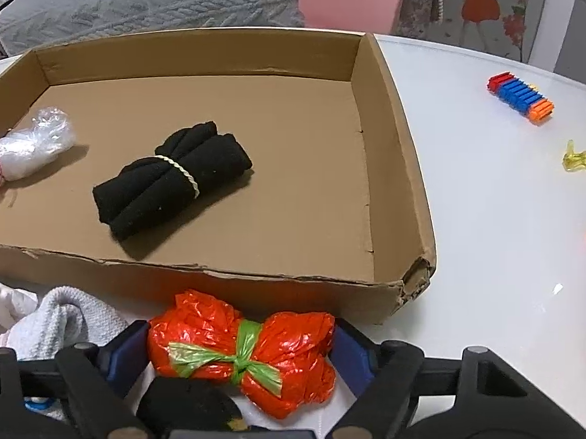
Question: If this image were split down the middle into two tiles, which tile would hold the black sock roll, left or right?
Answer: left

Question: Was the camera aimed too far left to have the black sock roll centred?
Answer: no

